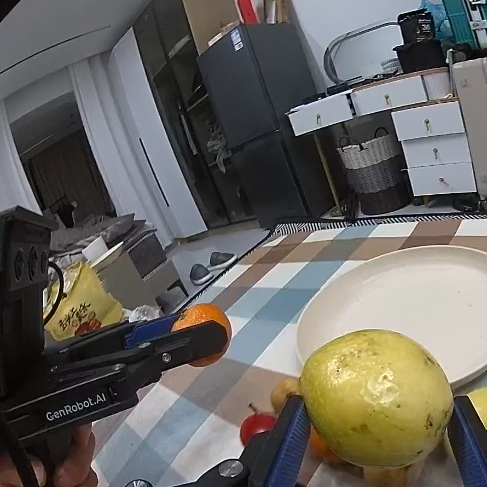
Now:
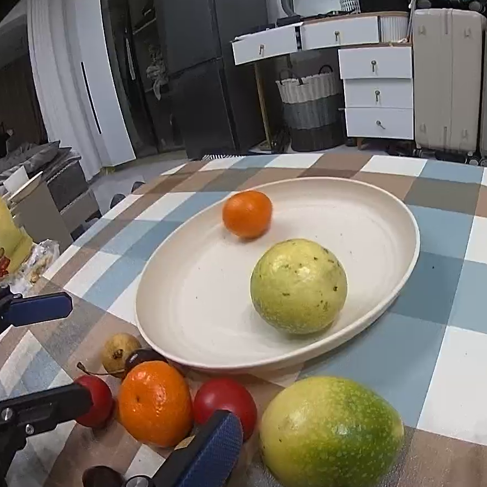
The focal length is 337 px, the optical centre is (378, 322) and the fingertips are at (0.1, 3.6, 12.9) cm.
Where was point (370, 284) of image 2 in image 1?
out of view
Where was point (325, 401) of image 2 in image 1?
out of view
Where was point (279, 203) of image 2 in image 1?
[401, 268]
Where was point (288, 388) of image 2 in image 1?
[470, 395]
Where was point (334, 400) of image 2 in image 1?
out of view
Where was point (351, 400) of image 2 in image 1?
out of view
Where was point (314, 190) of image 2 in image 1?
[427, 256]
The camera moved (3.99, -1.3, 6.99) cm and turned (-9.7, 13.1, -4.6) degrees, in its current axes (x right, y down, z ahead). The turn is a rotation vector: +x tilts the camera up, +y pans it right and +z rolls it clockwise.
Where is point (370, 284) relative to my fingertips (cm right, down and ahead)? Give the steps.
In image 1: out of view, so can't triangulate
Estimated depth ≈ 22.8 cm
Right of the camera = (x - centre x) × depth / focal length = (370 - 378) × 22.8 / 337 = -0.5 cm
Down from the camera = (y - centre y) × depth / focal length = (284 - 322) × 22.8 / 337 = -2.6 cm
Offset = (right, down, depth) - fingertips = (-0.5, -2.6, 22.8) - (0.1, 3.6, 12.9) = (-0.6, -6.2, 9.9) cm
Would the fingertips close on that exact spot? no
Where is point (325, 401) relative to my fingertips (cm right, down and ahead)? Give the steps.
In image 1: out of view, so can't triangulate
Estimated depth ≈ 11.7 cm
Right of the camera = (x - centre x) × depth / focal length = (325 - 378) × 11.7 / 337 = -1.8 cm
Down from the camera = (y - centre y) × depth / focal length = (401 - 322) × 11.7 / 337 = 2.7 cm
Offset = (right, down, depth) - fingertips = (-1.8, 2.7, 11.7) - (0.1, 3.6, 12.9) = (-1.9, -0.9, -1.2) cm
Would the fingertips close on that exact spot? maybe
